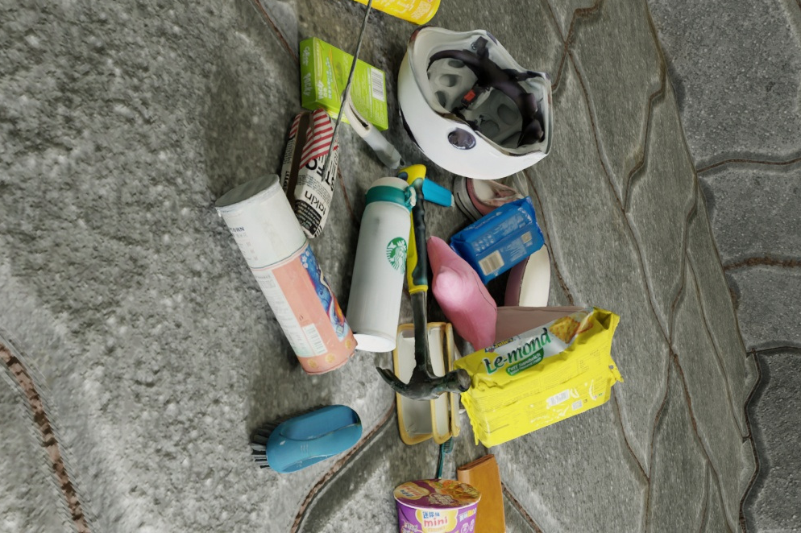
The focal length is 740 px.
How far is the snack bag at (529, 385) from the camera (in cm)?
103.5
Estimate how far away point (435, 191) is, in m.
1.11
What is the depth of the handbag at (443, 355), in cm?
104.9
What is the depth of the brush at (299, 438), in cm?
79.4
